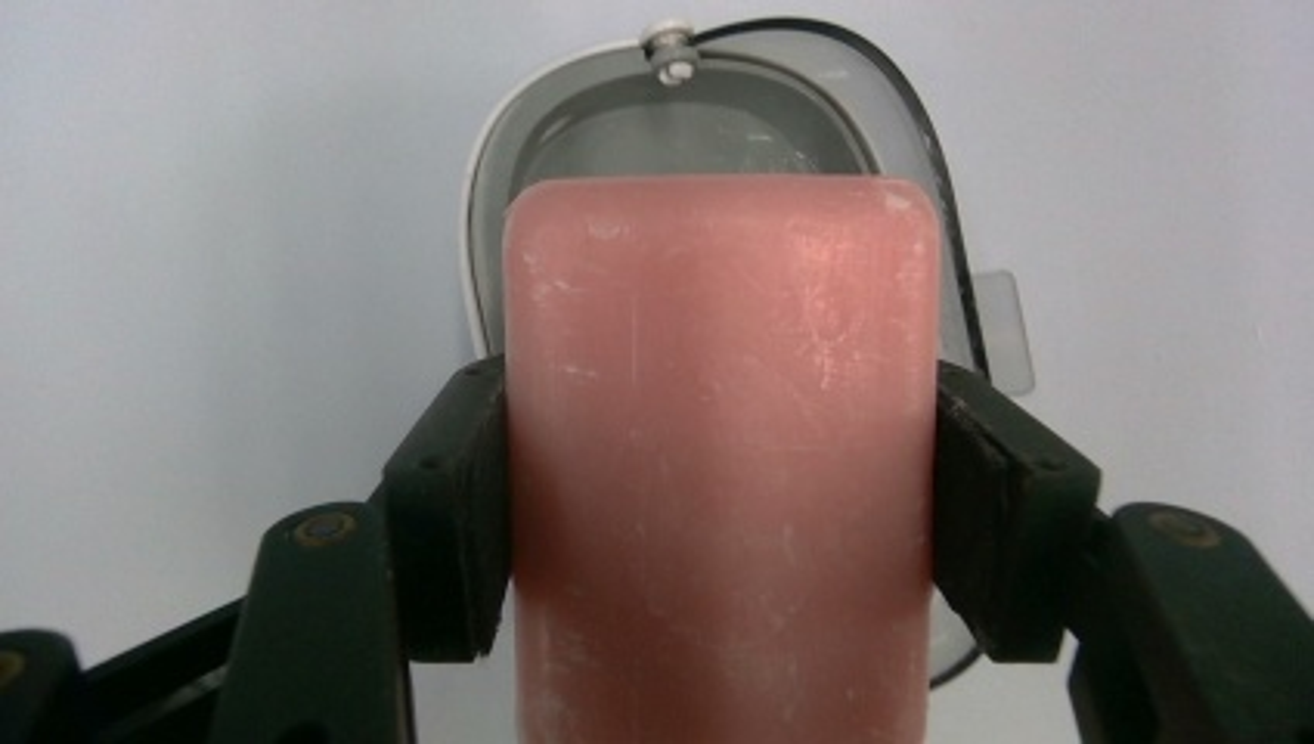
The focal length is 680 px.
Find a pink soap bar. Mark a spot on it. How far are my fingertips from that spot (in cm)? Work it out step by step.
Where the fingertips would meet: at (709, 410), depth ≈ 11.2 cm
Pink soap bar: at (723, 302), depth ≈ 7.4 cm
Ahead = object depth - fingertip depth = 7.4 - 11.2 = -3.8 cm
Right of the fingertips ≈ -0.1 cm
Down from the fingertips ≈ -1.4 cm
Straight-line distance = √(ahead² + right² + down²) = √((-3.8)² + (-0.1)² + (-1.4)²) = 4.1 cm
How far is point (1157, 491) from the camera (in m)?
0.172
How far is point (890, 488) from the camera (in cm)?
8.0
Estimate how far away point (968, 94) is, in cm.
17.1
